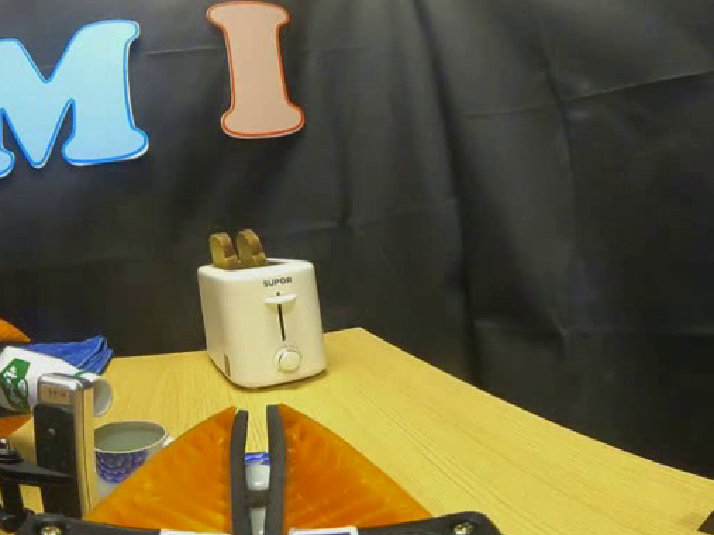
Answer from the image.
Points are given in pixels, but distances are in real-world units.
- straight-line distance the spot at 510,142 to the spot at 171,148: 54.6 centimetres
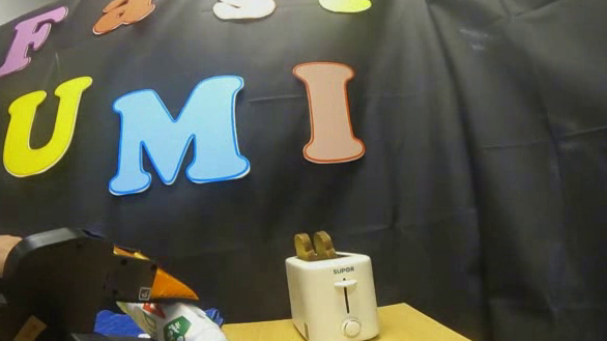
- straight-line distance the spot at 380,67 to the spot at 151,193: 72.2 centimetres
